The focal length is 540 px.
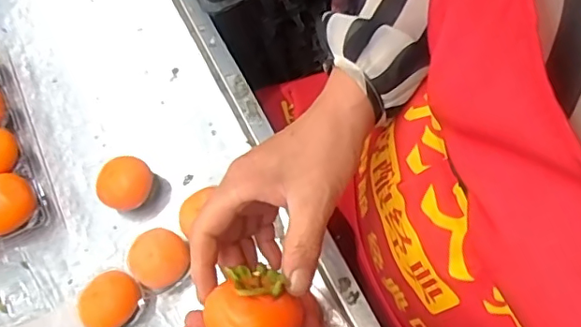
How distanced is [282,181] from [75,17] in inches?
15.55

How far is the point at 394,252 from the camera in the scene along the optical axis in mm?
363

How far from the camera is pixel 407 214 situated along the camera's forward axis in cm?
33.3

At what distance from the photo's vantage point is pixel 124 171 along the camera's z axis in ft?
1.58

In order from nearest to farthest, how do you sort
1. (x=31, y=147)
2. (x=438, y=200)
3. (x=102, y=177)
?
(x=438, y=200)
(x=102, y=177)
(x=31, y=147)

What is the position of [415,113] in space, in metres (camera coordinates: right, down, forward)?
(0.079, -0.031, 0.336)

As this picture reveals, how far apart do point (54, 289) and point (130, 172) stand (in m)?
0.12

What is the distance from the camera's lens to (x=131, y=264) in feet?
1.49

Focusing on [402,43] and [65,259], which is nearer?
[402,43]

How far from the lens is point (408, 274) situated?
35.3 centimetres

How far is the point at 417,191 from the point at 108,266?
0.30 metres

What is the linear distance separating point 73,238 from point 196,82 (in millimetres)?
187

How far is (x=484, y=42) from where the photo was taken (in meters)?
0.21

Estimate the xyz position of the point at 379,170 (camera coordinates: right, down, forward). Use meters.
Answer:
(0.061, 0.005, 0.367)

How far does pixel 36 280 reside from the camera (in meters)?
0.49

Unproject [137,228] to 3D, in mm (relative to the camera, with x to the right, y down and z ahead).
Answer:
(-142, 60, 510)

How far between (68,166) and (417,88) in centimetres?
35.6

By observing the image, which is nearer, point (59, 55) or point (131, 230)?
point (131, 230)

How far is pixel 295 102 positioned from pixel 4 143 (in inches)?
11.53

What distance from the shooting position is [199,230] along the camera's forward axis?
32.5cm

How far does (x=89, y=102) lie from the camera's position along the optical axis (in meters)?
0.55

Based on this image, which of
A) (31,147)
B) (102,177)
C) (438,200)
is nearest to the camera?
(438,200)

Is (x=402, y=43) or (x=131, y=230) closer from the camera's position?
(x=402, y=43)
